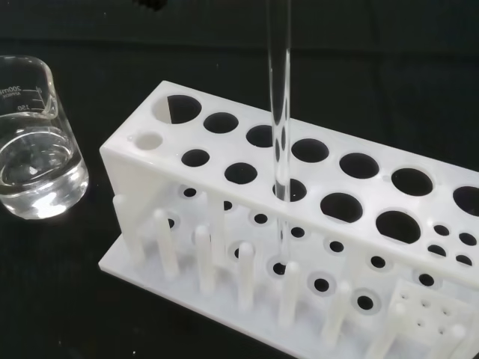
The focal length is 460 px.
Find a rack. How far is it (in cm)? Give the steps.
Position in the image: (143, 179)
Endpoints: (262, 342), (324, 129)
Span in pixels = sqrt((324 - 262)^2 + (342 - 129)^2) = 222 px
Real span: about 13.2 cm
Depth = focal length * real span / span in pixels = 460 * 13.2 / 222 = 27.4 cm
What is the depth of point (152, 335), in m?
0.279
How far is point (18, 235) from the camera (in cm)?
32.7
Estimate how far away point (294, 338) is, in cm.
27.1
